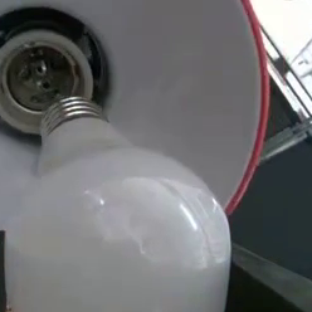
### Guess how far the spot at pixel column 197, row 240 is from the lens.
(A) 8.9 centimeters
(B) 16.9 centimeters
A

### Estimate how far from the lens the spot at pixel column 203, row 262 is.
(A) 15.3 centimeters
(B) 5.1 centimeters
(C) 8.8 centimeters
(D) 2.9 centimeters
C

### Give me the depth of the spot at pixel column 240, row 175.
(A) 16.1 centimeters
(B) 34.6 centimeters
A

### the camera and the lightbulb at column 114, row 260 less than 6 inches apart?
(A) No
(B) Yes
B

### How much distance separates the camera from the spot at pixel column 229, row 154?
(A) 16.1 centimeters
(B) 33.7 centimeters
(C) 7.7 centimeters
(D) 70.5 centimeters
A

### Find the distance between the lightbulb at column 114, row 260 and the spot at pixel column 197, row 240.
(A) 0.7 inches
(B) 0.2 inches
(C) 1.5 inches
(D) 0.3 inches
A

